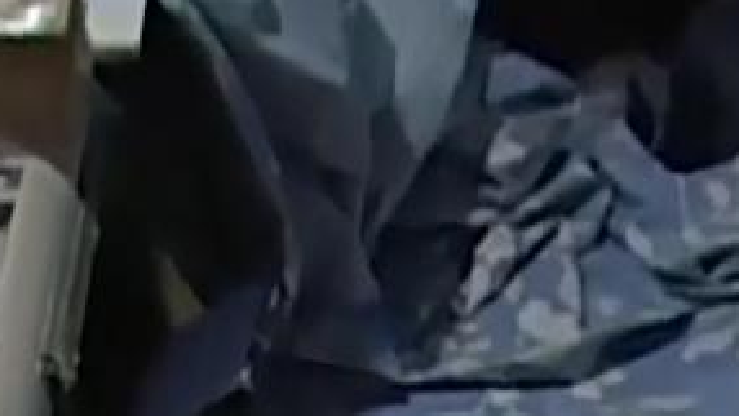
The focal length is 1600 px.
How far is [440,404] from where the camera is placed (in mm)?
1013

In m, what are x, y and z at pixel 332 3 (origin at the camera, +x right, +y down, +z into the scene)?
(-0.021, -0.114, 0.897)

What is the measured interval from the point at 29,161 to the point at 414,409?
466 millimetres

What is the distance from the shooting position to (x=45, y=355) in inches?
20.37

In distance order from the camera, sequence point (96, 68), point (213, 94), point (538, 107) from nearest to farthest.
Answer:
point (96, 68) → point (213, 94) → point (538, 107)

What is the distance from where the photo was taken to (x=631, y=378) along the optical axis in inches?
40.59

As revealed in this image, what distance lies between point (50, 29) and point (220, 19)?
229mm

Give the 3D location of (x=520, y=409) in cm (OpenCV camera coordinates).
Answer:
(9.4, 12.6, 101.4)

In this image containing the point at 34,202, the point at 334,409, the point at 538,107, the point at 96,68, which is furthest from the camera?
the point at 538,107

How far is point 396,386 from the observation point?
1.01m

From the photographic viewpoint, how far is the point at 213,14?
0.82m

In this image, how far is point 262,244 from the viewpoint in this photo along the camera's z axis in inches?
35.14

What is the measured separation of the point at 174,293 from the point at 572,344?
43.0cm

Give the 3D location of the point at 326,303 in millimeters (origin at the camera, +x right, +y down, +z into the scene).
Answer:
(-26, 58, 965)

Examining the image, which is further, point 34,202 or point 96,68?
point 96,68

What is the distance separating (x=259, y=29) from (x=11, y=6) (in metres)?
0.22

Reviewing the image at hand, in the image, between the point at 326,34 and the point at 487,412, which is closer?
the point at 326,34

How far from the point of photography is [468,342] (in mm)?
1060

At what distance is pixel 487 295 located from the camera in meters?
1.09

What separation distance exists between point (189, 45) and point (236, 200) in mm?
100

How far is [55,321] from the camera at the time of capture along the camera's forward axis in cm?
54.3

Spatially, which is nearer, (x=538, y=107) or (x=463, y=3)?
(x=463, y=3)

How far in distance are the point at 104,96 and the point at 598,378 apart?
452 mm
